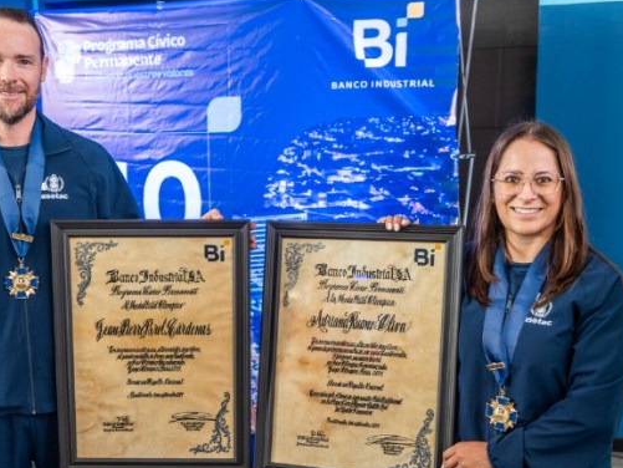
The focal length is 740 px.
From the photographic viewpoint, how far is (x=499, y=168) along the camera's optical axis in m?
1.53

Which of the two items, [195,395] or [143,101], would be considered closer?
[195,395]

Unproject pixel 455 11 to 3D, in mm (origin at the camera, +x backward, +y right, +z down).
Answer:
(-3199, 613, -946)

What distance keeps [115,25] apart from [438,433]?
291 cm

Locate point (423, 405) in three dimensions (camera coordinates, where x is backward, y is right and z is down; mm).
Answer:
(-1443, 217, 333)

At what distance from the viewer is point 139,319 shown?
5.05 ft

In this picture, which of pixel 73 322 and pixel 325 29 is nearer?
pixel 73 322

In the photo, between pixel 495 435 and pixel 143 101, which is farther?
pixel 143 101

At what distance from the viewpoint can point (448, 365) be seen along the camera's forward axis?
4.71 feet

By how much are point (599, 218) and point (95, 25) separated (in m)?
2.64

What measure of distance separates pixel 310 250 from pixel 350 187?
191 cm

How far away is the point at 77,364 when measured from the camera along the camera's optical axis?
153 cm

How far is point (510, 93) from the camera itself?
3.80m

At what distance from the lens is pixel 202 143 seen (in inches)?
142

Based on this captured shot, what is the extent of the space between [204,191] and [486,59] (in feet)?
5.15

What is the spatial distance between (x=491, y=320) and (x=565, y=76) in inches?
95.0

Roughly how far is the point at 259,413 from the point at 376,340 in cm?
28

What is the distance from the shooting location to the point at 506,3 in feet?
12.1

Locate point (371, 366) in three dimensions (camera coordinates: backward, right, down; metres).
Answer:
(-1.47, 0.12, 0.26)

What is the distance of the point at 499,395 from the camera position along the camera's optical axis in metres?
1.44

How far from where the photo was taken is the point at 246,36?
3.50m
